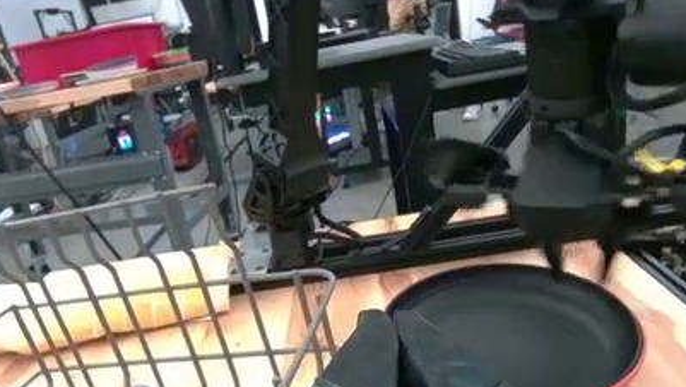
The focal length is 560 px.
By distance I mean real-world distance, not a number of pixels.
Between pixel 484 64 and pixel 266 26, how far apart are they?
25.30 inches

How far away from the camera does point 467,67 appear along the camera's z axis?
1122 millimetres

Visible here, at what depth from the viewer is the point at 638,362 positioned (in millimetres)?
375

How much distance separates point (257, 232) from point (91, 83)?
165.1 cm

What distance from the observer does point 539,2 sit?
13.57 inches

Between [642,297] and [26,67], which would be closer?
[642,297]

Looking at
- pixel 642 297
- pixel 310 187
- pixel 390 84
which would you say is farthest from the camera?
pixel 390 84

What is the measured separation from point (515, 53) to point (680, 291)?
2.384ft

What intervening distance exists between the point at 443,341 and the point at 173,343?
530 mm

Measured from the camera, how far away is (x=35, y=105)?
2.096 metres

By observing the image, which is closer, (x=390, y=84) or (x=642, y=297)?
(x=642, y=297)

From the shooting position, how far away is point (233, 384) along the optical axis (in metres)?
0.481

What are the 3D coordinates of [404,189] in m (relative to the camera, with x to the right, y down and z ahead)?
(0.131, -0.007, 1.185)

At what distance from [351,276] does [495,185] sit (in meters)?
0.271

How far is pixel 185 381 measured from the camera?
19.58 inches

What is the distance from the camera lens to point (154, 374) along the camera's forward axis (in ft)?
1.628

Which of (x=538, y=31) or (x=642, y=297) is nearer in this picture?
(x=538, y=31)

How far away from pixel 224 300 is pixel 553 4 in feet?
1.441

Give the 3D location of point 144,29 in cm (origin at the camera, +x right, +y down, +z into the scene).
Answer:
(-83.8, -68.5, 240.8)

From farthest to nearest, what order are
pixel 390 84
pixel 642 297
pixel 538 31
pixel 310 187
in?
pixel 390 84 > pixel 310 187 > pixel 642 297 > pixel 538 31

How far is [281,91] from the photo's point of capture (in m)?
0.563

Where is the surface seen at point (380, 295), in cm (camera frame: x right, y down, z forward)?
(4.1, 11.1, 59.4)

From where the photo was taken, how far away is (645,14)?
1.011 ft
